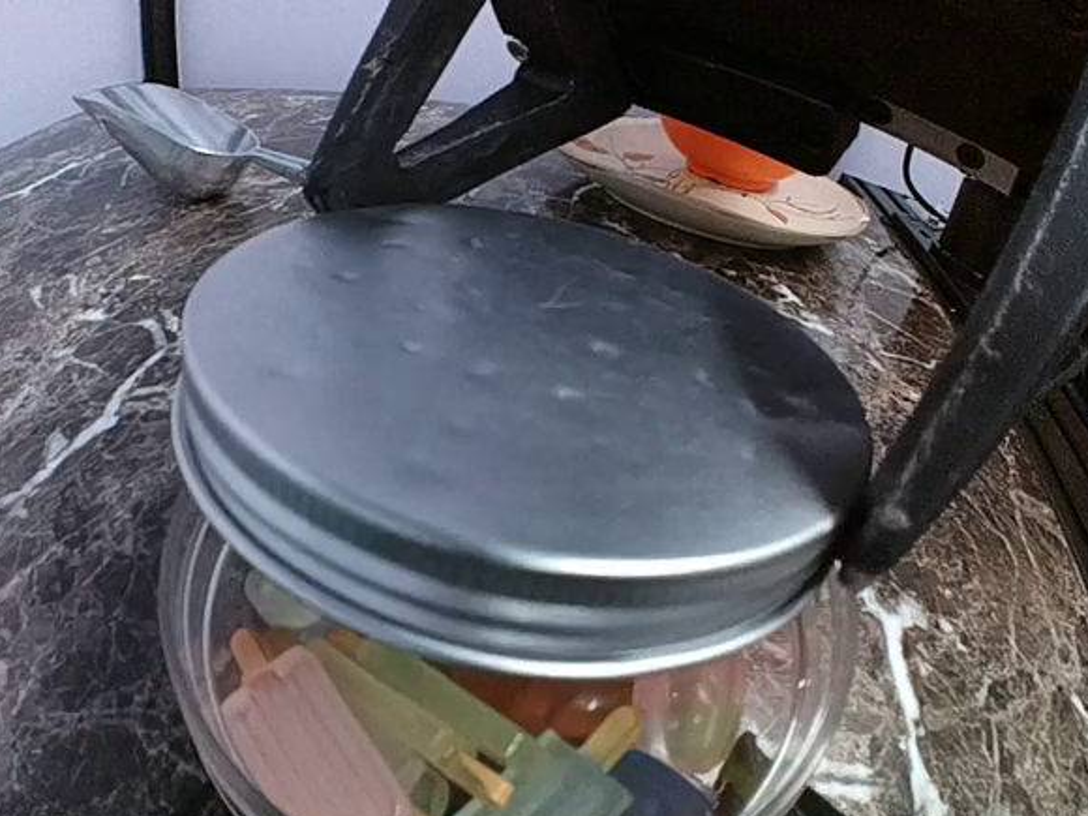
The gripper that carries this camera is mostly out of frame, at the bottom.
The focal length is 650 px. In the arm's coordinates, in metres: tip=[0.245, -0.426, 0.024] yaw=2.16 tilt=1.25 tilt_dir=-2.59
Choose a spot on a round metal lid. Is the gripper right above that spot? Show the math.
Round metal lid: at (524, 445)
Spot straight below the gripper: (500, 795)
Gap right in the picture ≈ -0.006 m (as if seen from straight overhead; perspective puts the point's pixel right of the landing spot)
Gap up in the picture ≈ 0.006 m
Picture right, in the arm's axes = (cos(yaw), sin(yaw)) = (cos(2.16), sin(2.16)) = (-0.556, 0.831)
Picture up, in the arm's axes = (-sin(yaw), cos(yaw)) = (-0.831, -0.556)
Move = gap right × picture right + gap up × picture up = -0.006 × (-0.556, 0.831) + 0.006 × (-0.831, -0.556) = (-0.002, -0.008) m
Target = tip + move = (0.245, -0.426) + (-0.002, -0.008) = (0.243, -0.434) m
Length of the move = √((-0.002)² + (-0.008)²) = 0.008 m
Lined up (within 0.02 m)? 0.008 < 0.02, so yes
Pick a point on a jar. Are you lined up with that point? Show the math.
Jar: at (486, 599)
Spot straight below the gripper: (500, 795)
Gap right in the picture ≈ -0.008 m
Gap up in the picture ≈ -0.007 m (as if seen from straight overhead; perspective puts the point's pixel above the landing spot)
Picture right, in the arm's axes = (cos(yaw), sin(yaw)) = (cos(2.16), sin(2.16)) = (-0.556, 0.831)
Picture up, in the arm's axes = (-sin(yaw), cos(yaw)) = (-0.831, -0.556)
Move = gap right × picture right + gap up × picture up = -0.008 × (-0.556, 0.831) + (-0.007) × (-0.831, -0.556) = (0.010, -0.003) m
Target = tip + move = (0.245, -0.426) + (0.010, -0.003) = (0.255, -0.429) m
Length of the move = √(0.010² + (-0.003)²) = 0.010 m
Lined up (within 0.02 m)? 0.010 < 0.02, so yes
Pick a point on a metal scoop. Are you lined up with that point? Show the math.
Metal scoop: at (182, 139)
Spot straight below the gripper: (500, 795)
Gap right in the picture ≈ -0.159 m
Gap up in the picture ≈ 0.283 m
Picture right, in the arm's axes = (cos(yaw), sin(yaw)) = (cos(2.16), sin(2.16)) = (-0.556, 0.831)
Picture up, in the arm's axes = (-sin(yaw), cos(yaw)) = (-0.831, -0.556)
Move = gap right × picture right + gap up × picture up = -0.159 × (-0.556, 0.831) + 0.283 × (-0.831, -0.556) = (-0.147, -0.289) m
Target = tip + move = (0.245, -0.426) + (-0.147, -0.289) = (0.098, -0.715) m
Length of the move = √((-0.147)² + (-0.289)²) = 0.324 m
Lined up (within 0.02 m)? 0.324 ≥ 0.02, so no
